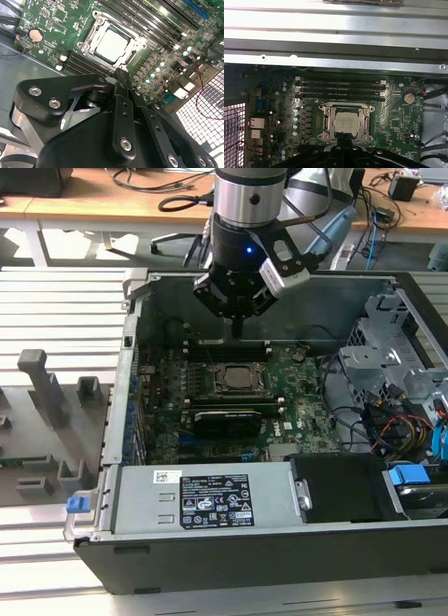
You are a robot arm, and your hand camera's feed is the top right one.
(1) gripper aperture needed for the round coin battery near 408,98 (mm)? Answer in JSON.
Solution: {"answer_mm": 23}
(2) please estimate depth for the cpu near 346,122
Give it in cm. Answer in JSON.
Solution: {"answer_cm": 25.1}
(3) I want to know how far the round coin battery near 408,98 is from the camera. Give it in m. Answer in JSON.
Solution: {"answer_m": 0.254}
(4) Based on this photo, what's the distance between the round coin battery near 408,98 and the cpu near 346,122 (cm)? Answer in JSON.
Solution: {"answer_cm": 12.3}
